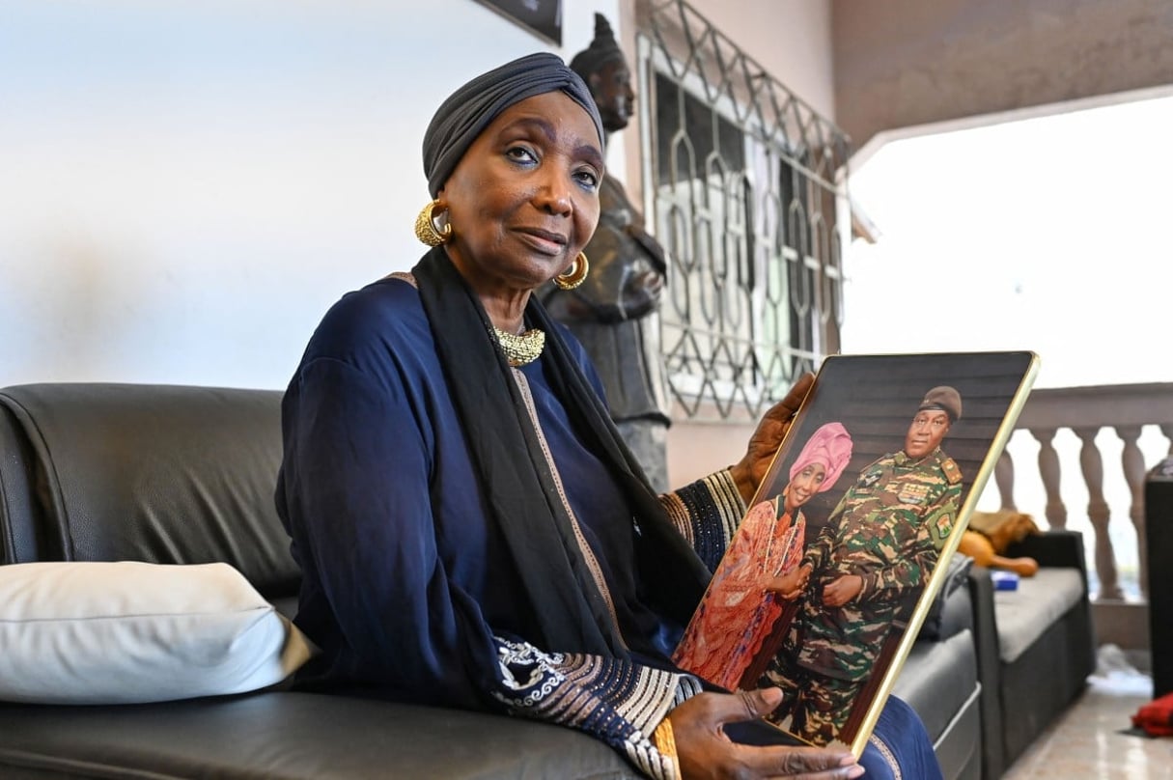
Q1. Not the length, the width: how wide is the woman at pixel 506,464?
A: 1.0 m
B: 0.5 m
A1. B: 0.5 m

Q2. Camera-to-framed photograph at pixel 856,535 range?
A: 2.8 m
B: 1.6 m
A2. B: 1.6 m

